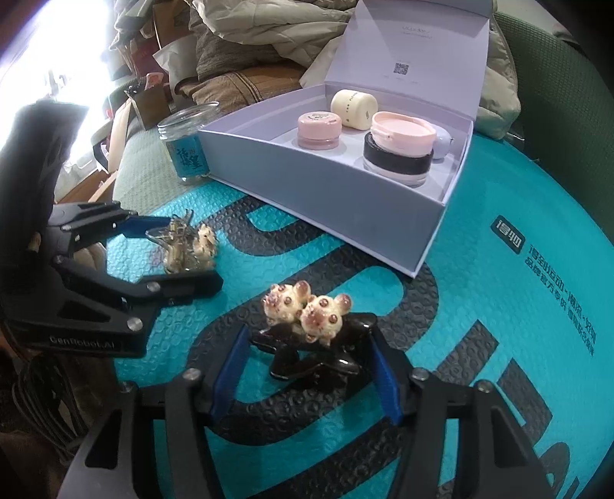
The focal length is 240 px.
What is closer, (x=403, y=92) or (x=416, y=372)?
(x=416, y=372)

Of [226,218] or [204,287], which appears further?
[226,218]

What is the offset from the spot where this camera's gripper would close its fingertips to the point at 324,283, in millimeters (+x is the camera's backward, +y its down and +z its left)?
(-16, -25, -11)

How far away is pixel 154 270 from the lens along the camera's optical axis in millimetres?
158

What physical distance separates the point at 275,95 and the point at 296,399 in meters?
0.43

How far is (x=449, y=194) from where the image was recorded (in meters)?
0.10

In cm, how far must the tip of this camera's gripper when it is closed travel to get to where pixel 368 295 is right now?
4.3

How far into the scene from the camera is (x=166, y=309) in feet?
0.45

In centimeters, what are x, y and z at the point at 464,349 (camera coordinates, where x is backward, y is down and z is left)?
(-11.0, 4.9, -9.4)

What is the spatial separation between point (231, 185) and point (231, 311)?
4.95 inches

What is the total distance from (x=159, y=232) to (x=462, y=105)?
33.7 centimetres

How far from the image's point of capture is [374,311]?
13.2 centimetres

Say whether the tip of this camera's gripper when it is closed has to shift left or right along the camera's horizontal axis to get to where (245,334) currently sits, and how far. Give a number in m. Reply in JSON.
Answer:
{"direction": "left", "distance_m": 0.030}

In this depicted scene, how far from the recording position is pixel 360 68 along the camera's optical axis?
0.767ft

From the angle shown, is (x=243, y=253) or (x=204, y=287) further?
(x=243, y=253)

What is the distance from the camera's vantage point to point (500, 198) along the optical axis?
7.20 inches

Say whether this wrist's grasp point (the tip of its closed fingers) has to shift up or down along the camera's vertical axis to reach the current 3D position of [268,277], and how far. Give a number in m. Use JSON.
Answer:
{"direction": "up", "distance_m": 0.029}

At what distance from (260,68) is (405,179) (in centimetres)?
37.5

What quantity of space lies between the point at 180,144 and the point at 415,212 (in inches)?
8.69

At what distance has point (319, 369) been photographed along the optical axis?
0.11 meters

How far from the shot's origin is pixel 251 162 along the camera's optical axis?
6.43 inches

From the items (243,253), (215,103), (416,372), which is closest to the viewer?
(416,372)

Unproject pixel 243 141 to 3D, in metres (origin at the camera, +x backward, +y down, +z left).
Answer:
(-0.151, -0.090, 0.044)

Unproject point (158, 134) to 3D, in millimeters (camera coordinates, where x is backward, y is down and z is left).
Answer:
(-396, -297, 329)

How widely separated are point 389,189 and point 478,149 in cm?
28.7

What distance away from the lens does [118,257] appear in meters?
0.17

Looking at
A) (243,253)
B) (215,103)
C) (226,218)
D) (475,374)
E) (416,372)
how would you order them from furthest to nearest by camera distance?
(215,103)
(226,218)
(243,253)
(475,374)
(416,372)
